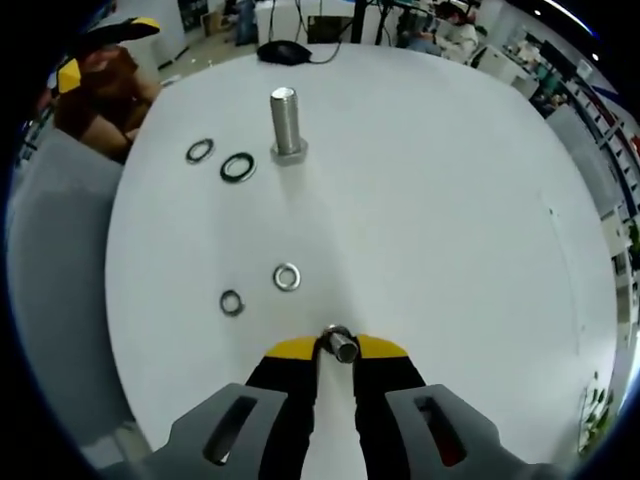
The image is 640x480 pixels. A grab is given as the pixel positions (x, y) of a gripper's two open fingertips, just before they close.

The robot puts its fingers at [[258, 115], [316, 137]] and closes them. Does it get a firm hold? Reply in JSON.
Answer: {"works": true}

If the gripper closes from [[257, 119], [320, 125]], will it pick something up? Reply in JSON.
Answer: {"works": true}

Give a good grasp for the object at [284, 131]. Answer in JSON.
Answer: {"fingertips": [[258, 123], [315, 126]]}

